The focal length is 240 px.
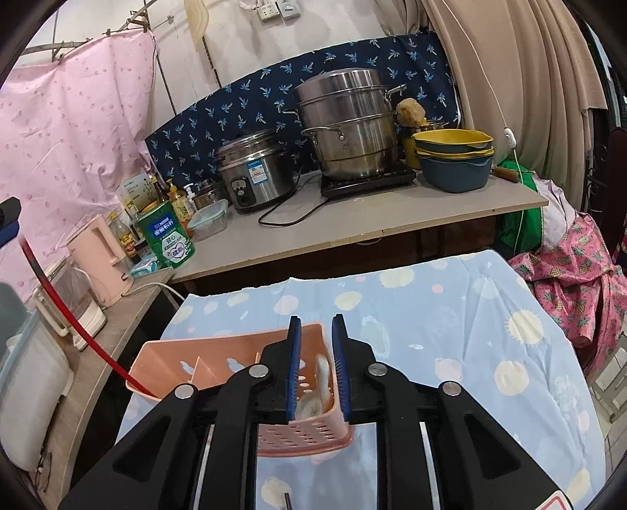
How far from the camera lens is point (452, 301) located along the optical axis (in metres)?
0.321

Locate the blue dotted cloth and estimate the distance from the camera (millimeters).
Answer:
(451, 334), 278 millimeters

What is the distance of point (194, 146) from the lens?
947 mm

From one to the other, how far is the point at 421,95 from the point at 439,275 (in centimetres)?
77.7

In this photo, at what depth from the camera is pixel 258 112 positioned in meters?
0.850

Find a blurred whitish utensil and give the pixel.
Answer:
[322,373]

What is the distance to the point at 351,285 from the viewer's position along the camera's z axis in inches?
16.11

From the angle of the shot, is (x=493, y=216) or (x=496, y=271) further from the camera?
(x=493, y=216)

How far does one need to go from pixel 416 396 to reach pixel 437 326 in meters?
0.273

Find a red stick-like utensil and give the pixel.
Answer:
(75,326)

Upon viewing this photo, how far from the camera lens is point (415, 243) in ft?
2.102

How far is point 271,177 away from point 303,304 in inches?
20.68

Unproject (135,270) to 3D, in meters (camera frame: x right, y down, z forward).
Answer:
(-0.596, 0.023, 0.647)

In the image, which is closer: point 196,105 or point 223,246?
point 223,246

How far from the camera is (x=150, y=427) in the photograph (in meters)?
0.046

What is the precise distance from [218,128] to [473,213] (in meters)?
1.021

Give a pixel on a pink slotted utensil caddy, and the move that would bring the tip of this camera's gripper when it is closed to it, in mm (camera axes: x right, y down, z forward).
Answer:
(235, 353), offset (-71, 42, 66)

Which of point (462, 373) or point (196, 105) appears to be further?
point (196, 105)

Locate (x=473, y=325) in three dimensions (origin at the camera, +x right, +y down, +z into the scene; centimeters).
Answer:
(21.6, 8.4, 27.4)

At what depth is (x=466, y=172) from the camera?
1.610 feet

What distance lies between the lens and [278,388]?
0.073 m
